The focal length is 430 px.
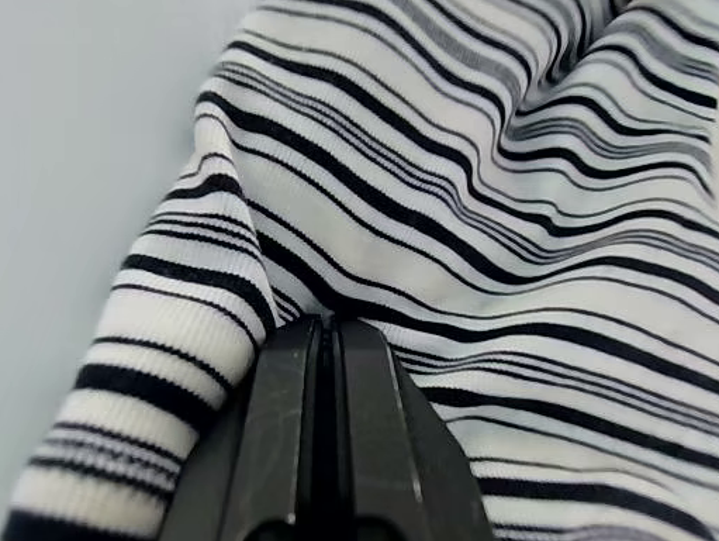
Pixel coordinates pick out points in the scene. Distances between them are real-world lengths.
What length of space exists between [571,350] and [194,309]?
0.081 metres

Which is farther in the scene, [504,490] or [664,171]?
[664,171]

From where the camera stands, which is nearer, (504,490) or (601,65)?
(504,490)

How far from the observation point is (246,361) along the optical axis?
72mm

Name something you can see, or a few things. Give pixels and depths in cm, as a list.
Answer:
- striped fabric (490, 221): 11.3 cm

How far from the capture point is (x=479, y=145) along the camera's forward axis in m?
0.117

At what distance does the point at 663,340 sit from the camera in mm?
104

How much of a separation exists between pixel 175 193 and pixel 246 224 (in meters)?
0.016

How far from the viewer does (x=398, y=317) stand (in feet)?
0.325

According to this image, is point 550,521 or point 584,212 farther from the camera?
point 584,212

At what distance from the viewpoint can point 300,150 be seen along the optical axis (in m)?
0.097

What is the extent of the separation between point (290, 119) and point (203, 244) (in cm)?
3.8

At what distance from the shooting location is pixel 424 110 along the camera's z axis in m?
0.110

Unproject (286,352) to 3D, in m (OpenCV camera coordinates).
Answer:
(-0.013, 0.014, 0.073)

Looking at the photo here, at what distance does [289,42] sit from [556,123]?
0.077 m

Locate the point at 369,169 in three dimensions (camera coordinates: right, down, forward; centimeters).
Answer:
(0.2, -2.3, 10.2)

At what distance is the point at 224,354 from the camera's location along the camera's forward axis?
0.069 metres

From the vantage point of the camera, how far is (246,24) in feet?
0.335
